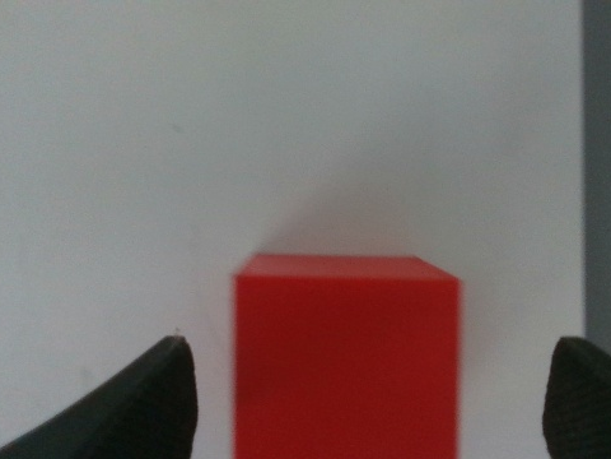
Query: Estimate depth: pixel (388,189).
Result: Around 168 millimetres
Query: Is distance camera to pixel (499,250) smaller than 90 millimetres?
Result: No
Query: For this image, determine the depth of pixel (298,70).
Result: Around 164 millimetres
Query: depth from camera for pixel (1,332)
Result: Around 168 millimetres
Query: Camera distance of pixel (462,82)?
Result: Around 165 millimetres
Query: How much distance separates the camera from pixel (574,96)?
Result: Around 164 millimetres
